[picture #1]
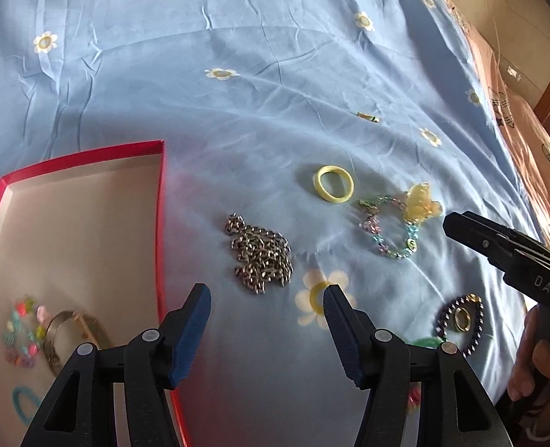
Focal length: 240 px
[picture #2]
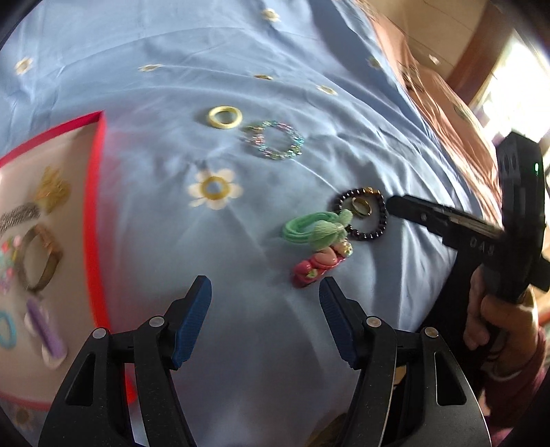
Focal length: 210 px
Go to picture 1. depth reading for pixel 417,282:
6.8 in
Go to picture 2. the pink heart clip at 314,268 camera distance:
5.5 in
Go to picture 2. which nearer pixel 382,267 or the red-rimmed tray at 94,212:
the red-rimmed tray at 94,212
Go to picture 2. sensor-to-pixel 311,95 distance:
10.6 in
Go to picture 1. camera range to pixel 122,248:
5.9 in
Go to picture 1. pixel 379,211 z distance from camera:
8.1 in
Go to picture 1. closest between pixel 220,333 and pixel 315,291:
pixel 220,333
